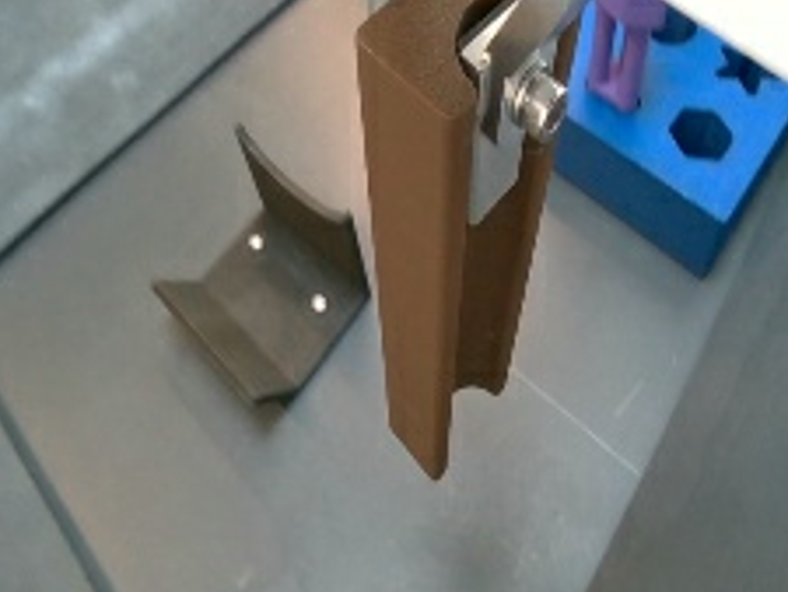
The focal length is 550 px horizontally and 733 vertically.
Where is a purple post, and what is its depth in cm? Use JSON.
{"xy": [625, 1], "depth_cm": 35.5}
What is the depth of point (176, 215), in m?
0.481
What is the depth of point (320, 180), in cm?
48.2
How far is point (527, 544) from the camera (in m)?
0.325
